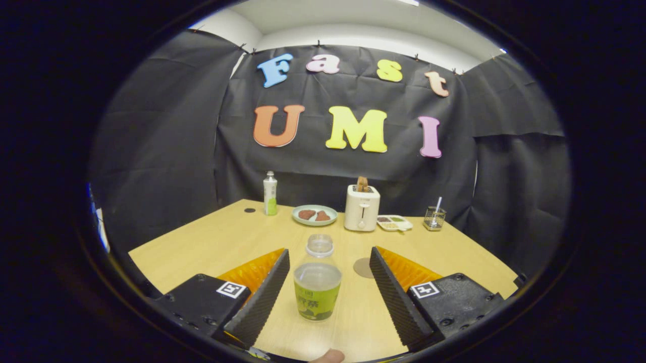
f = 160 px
I'm trying to figure out if the surface at (290, 170) or the surface at (202, 260) is closer to the camera. Which? Answer: the surface at (202, 260)
Depth reading at the surface at (329, 163) in cm? Answer: about 84.5 centimetres
So how far away from us is the surface at (454, 138) in this picture in cm? Answer: about 77.4 centimetres
What's the spatial distance between the surface at (270, 114) and the surface at (451, 197) in cm? Answer: about 128.0 centimetres
Checking: how far is the surface at (270, 114) from my camera right now in cm? Answer: about 83.8 centimetres
Roughly how far is the surface at (203, 189) from the surface at (454, 138) in the actual scene in cm? Answer: about 162.7 centimetres
